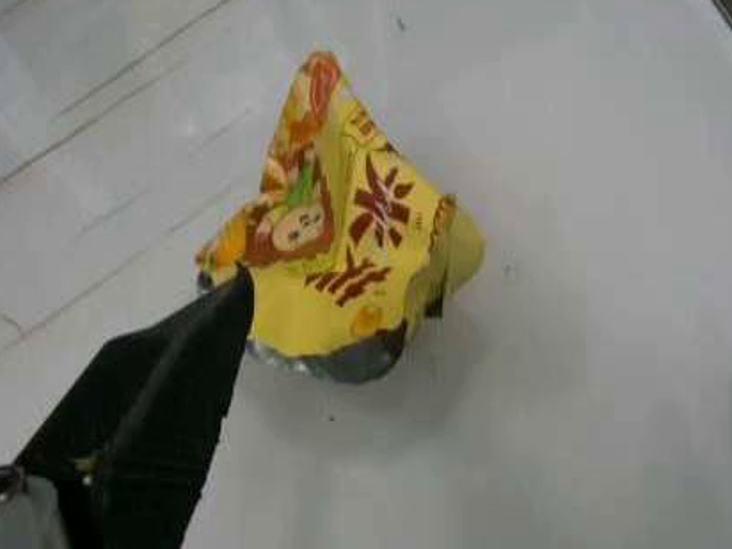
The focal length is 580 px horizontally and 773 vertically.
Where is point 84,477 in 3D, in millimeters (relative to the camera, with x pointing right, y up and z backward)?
(-35, -19, -76)

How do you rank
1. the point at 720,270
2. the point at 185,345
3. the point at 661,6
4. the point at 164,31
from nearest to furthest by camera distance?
the point at 185,345 < the point at 720,270 < the point at 661,6 < the point at 164,31

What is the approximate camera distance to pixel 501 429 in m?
0.143

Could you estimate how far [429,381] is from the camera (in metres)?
0.160

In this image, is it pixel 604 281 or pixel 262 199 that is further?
pixel 262 199

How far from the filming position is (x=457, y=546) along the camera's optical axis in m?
0.134

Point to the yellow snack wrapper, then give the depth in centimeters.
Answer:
(349, 226), 16.5 centimeters

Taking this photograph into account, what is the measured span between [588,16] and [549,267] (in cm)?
9.2

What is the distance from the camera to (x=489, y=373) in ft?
0.501

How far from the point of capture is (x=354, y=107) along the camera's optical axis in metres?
0.177

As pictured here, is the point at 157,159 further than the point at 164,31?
No

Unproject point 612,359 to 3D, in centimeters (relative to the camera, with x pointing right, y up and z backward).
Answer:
(6.2, -1.6, -13.8)

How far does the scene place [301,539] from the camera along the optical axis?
6.06 inches

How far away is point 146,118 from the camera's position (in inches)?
12.73

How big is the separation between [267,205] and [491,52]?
99 mm

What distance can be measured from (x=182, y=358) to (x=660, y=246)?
12.2 centimetres

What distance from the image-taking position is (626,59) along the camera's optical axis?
7.44 inches
